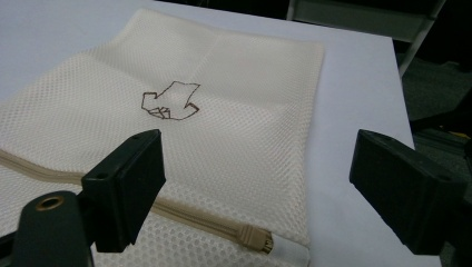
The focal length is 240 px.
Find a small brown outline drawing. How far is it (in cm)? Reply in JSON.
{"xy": [169, 101], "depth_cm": 25.0}
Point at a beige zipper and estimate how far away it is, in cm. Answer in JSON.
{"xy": [212, 219], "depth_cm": 16.0}
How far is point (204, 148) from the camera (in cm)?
20.9
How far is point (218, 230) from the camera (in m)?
0.155
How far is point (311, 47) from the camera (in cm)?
34.7
